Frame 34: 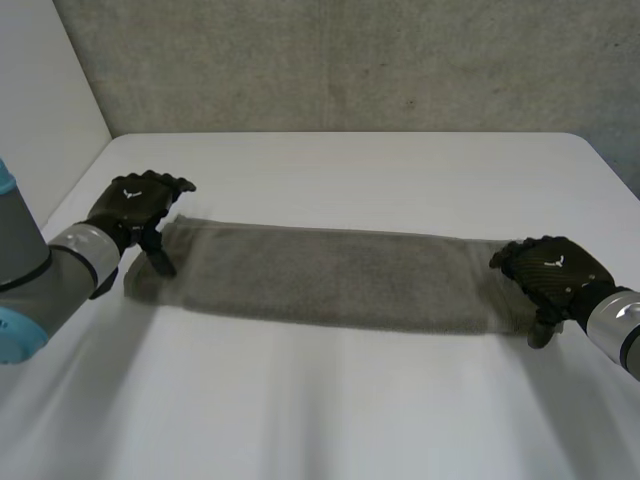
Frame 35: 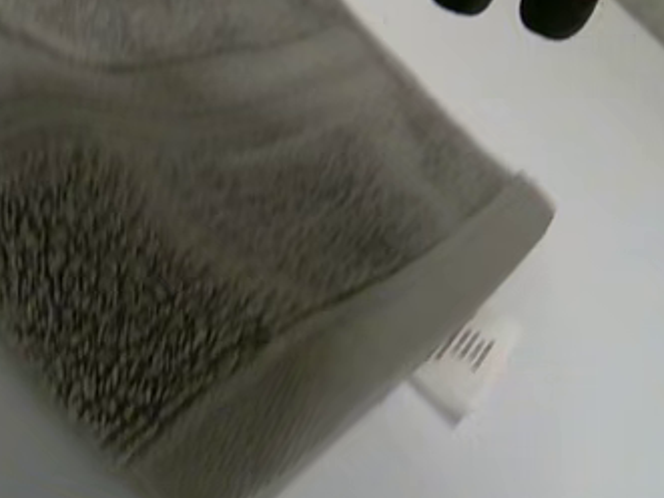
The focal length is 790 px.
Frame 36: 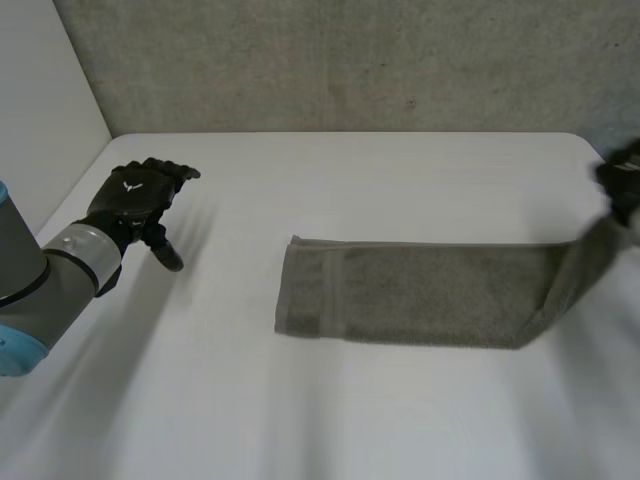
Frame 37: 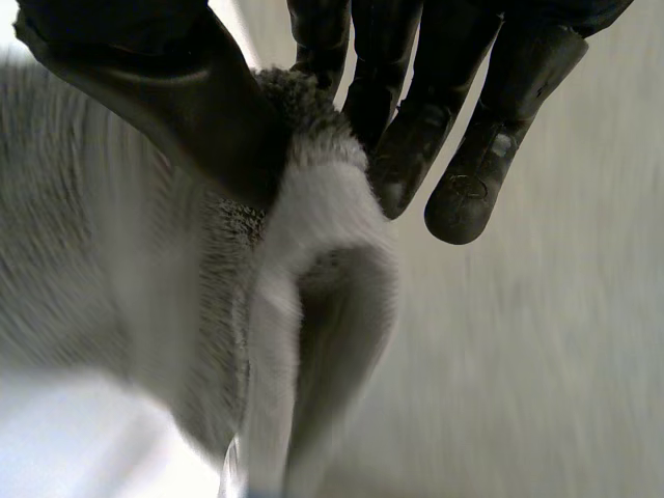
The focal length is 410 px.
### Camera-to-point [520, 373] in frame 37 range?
approx. 77.9 centimetres

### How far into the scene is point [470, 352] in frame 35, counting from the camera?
approx. 39.6 centimetres

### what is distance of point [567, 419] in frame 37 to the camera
approx. 79.4 centimetres

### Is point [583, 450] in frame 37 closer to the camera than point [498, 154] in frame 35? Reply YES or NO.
NO

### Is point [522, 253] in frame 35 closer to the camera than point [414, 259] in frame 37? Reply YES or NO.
YES

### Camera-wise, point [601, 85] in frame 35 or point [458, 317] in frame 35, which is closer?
point [458, 317] in frame 35

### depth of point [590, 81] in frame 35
approx. 56.2 centimetres

